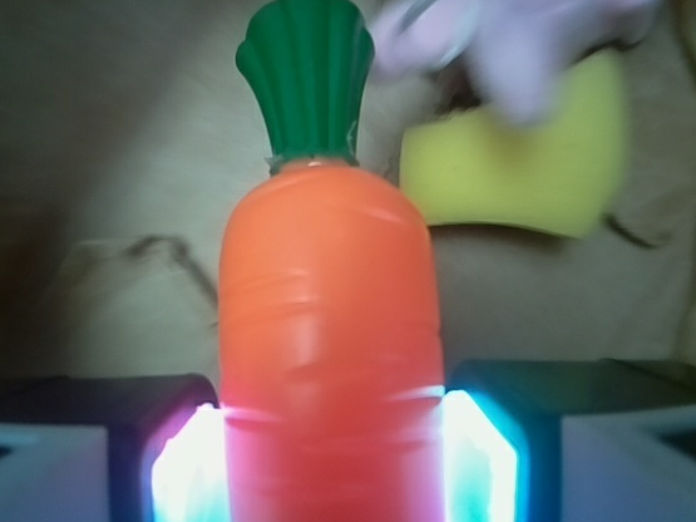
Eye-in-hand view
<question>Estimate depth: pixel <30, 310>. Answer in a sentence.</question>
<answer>The depth of pixel <30, 310> is 5.0 inches.</answer>
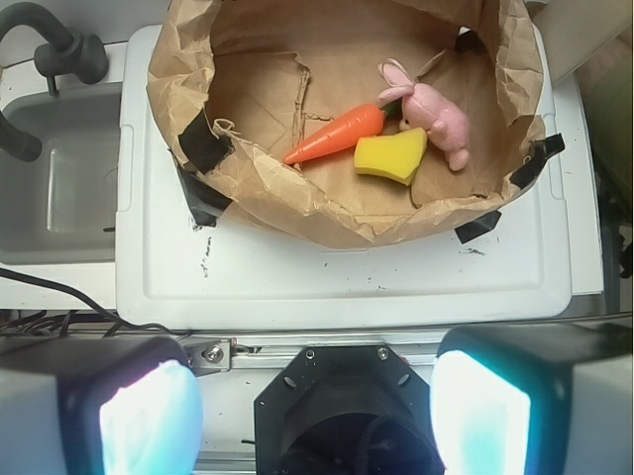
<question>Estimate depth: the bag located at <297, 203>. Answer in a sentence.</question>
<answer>The depth of the bag located at <297, 203> is 6.9 inches.</answer>
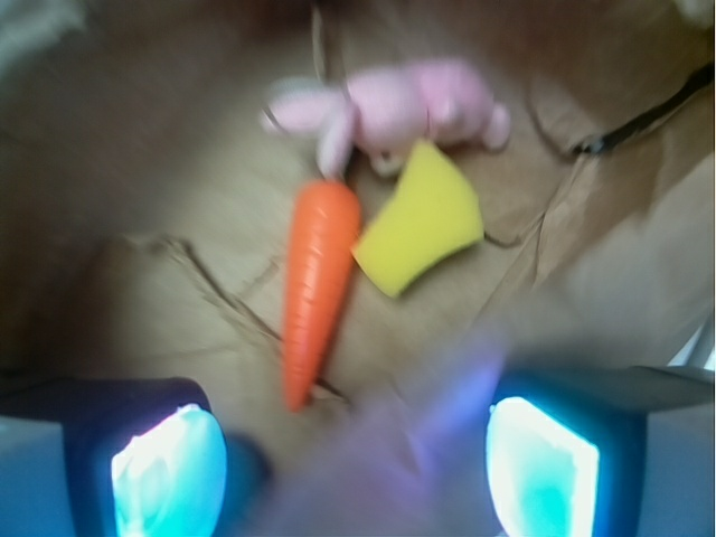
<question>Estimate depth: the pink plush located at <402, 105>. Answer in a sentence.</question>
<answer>The depth of the pink plush located at <402, 105> is 5.3 inches.</answer>
